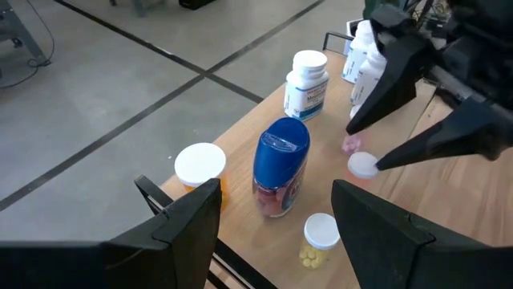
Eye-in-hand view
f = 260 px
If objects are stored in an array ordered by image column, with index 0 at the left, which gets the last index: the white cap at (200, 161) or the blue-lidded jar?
the blue-lidded jar
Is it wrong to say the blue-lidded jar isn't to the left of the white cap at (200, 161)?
no
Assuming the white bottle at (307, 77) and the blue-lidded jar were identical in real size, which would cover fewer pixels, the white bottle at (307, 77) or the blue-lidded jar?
the white bottle
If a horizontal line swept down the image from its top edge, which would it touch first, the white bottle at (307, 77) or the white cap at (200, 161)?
the white bottle
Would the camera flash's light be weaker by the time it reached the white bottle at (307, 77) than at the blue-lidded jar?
yes
